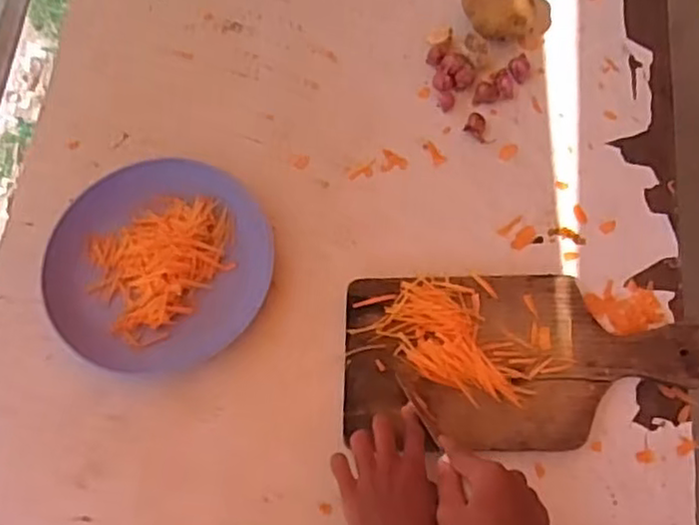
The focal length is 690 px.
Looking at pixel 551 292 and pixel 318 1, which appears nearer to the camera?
pixel 551 292

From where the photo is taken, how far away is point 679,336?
63.3cm

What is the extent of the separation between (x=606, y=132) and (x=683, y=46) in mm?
1215

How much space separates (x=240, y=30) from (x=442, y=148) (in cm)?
28.7

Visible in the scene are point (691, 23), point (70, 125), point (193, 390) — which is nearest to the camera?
point (193, 390)

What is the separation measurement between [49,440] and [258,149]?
36.0 centimetres

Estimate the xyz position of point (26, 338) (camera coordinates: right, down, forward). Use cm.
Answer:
(-31.1, 7.5, 70.6)

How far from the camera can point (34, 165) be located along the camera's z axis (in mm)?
801

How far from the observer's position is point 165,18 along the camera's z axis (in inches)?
33.73

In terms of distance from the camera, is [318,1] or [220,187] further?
[318,1]

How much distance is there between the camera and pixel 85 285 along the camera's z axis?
72.2 centimetres

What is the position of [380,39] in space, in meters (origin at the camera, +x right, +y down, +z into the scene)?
(0.037, -0.258, 0.812)

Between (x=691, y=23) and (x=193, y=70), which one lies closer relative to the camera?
(x=193, y=70)

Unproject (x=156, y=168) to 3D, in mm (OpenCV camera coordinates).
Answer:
(-197, -96, 741)

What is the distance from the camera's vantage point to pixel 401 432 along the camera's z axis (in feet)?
1.995

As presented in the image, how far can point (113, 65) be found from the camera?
832mm

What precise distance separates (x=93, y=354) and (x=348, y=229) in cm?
27.9

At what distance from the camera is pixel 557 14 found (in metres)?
0.789

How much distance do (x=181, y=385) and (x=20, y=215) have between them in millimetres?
276

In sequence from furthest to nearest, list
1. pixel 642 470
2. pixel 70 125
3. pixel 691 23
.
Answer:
1. pixel 691 23
2. pixel 70 125
3. pixel 642 470

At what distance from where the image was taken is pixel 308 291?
2.319 feet

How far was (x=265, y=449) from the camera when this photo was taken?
0.660 meters

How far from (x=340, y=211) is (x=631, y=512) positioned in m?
0.409
